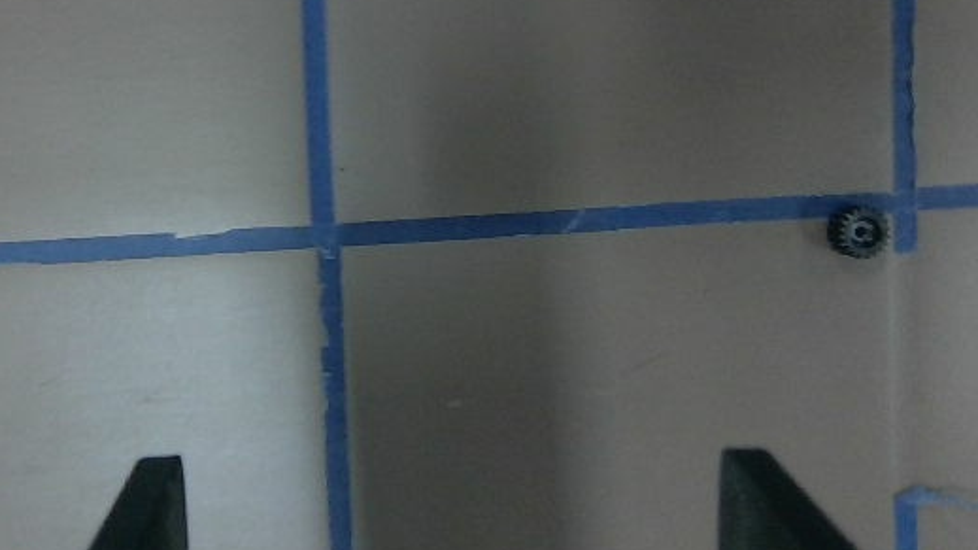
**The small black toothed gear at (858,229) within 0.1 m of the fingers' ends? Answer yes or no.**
No

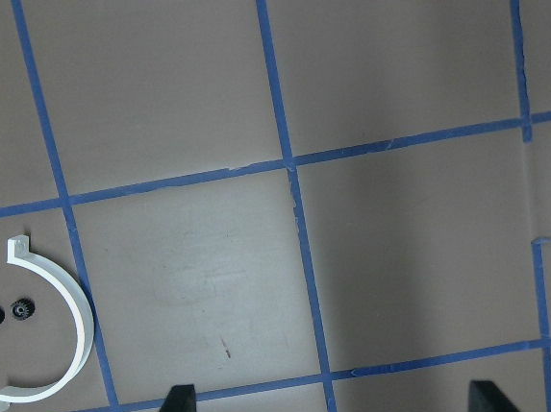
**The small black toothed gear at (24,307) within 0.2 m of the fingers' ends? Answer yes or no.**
No

